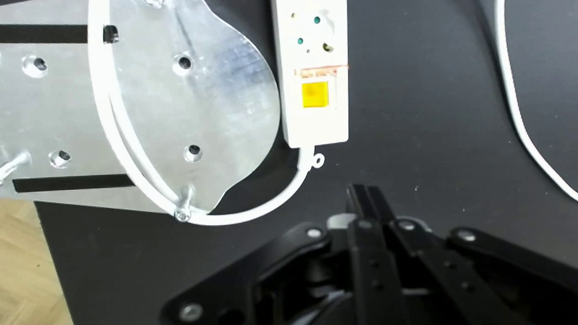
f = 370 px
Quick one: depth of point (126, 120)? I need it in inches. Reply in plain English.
Depth: 11.4 in.
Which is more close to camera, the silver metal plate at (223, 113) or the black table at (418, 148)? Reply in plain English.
the silver metal plate
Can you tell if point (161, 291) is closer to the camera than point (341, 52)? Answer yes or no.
no
